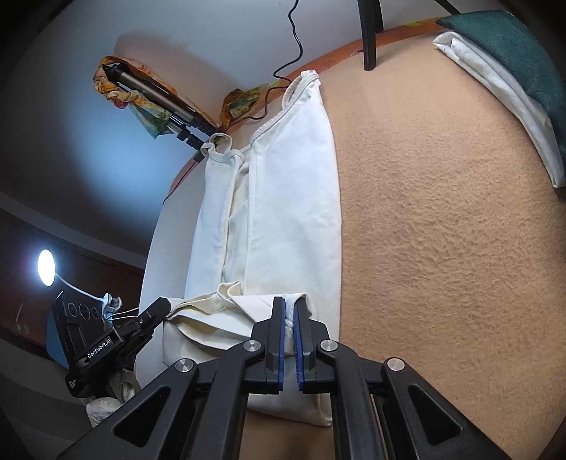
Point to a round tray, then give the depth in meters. not in frame
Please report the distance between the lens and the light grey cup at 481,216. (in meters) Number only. not in frame
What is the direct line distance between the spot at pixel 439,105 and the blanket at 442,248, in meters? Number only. 0.119
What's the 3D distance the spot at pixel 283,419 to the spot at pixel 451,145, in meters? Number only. 0.220
